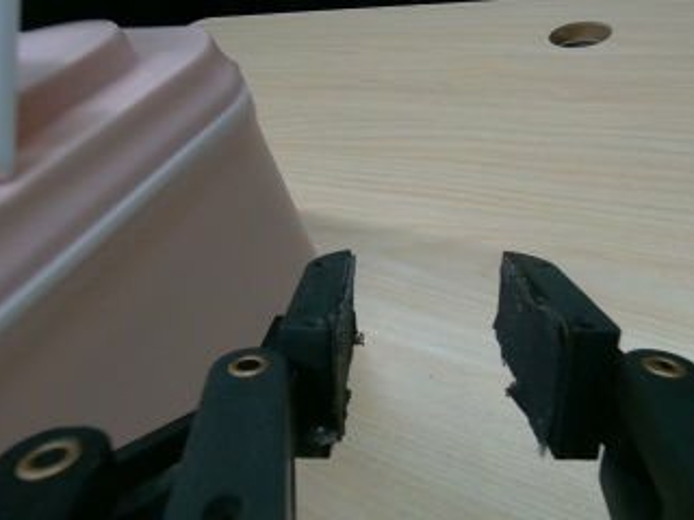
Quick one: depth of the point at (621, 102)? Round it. Roughly 12 in from the viewpoint.
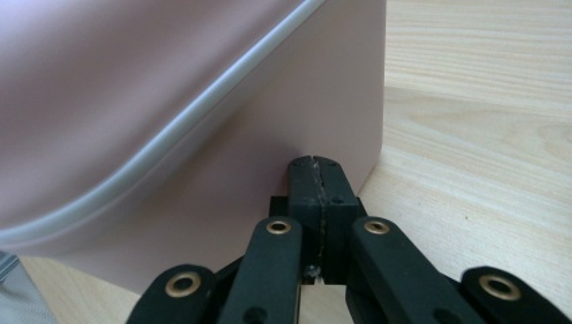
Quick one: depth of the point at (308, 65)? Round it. Roughly 3 in from the viewpoint.
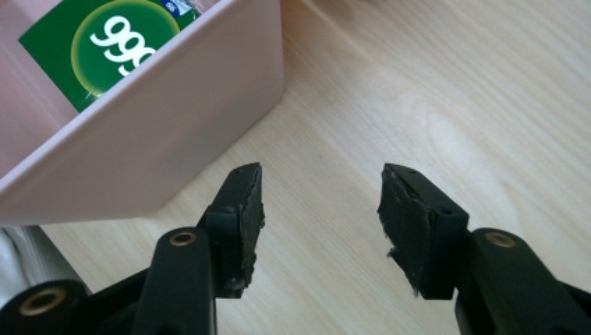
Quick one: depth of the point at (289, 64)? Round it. Roughly 9 in from the viewpoint.
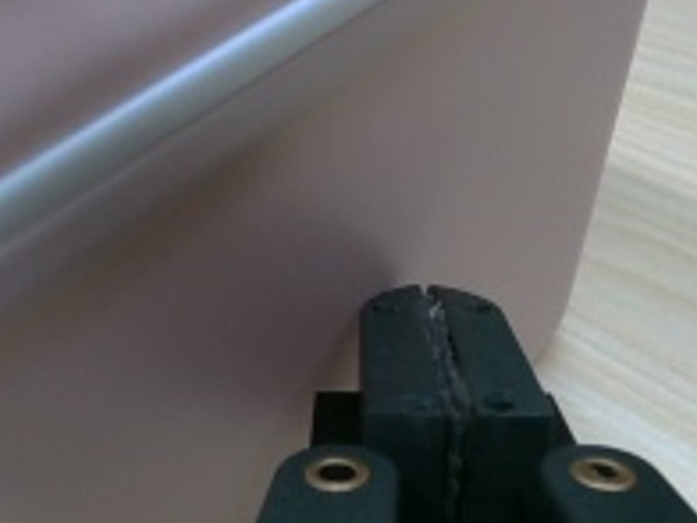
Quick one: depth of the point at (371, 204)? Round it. Roughly 4 in from the viewpoint.
